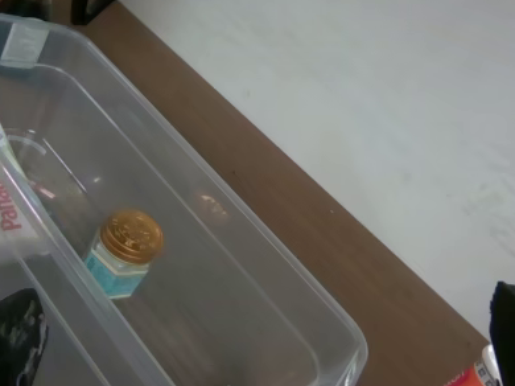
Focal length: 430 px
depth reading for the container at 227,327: 30.0 centimetres
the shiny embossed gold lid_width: 3.8 centimetres
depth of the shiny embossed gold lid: 27.7 centimetres
